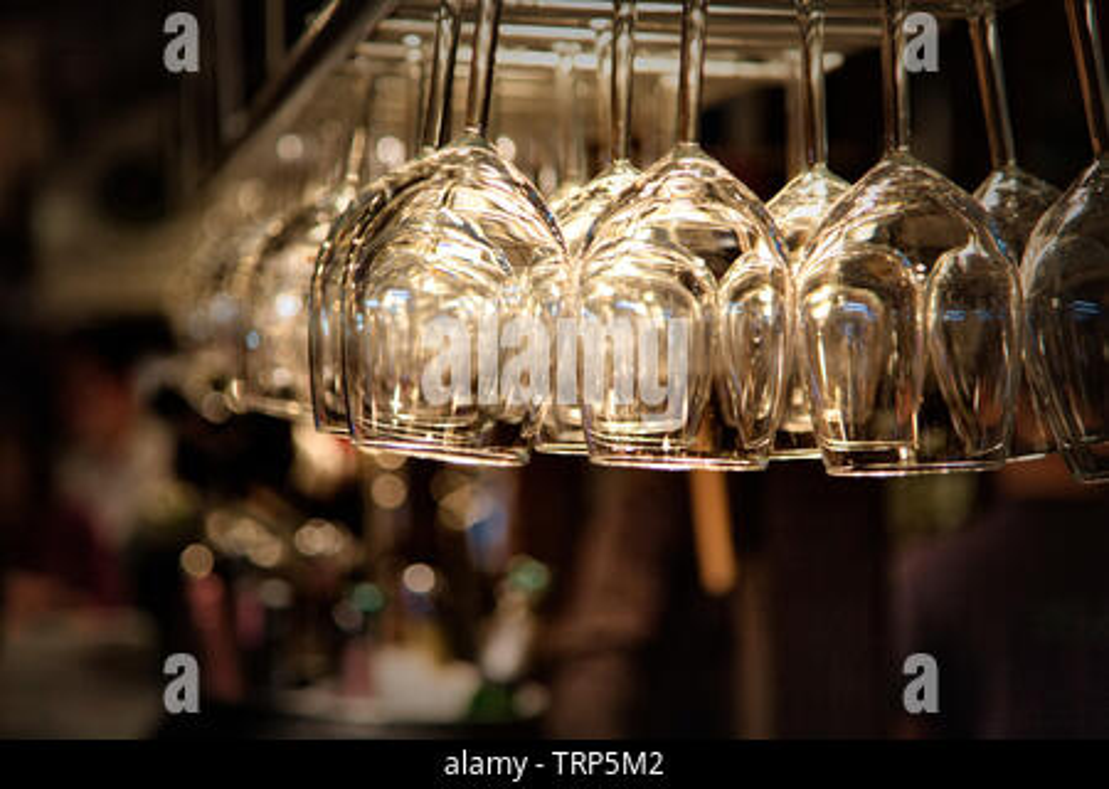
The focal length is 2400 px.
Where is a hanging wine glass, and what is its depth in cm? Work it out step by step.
Location: (294, 274)
Edge pixels: (255, 410), (356, 70)
Span in pixels = √((356 - 255)² + (410 - 70)²) = 355 px
Real span ≈ 17.0 cm
Distance = focal length × real span / span in pixels = 2400 × 17.0 / 355 = 114.9 cm
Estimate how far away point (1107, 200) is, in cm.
80.6
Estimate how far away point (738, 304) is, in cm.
79.1
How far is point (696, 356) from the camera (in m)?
0.79
